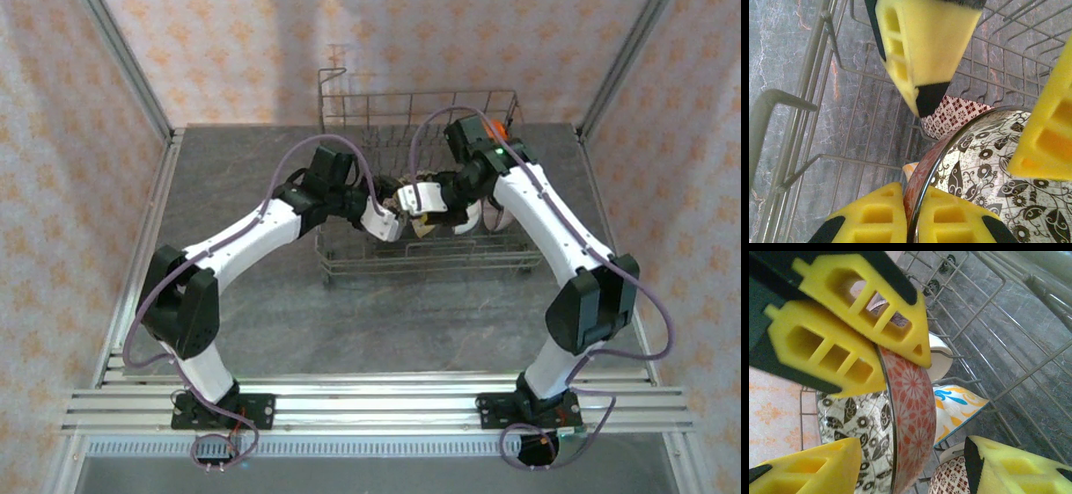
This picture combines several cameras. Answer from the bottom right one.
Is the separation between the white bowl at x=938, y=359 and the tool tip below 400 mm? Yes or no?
yes
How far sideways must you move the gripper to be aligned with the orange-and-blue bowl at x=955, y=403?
Relative to the jaws, the side-to-side position of the orange-and-blue bowl at x=955, y=403 is 44 mm to the right.
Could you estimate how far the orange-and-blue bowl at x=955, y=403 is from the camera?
In camera coordinates, the orange-and-blue bowl at x=955, y=403 has a depth of 194 mm.
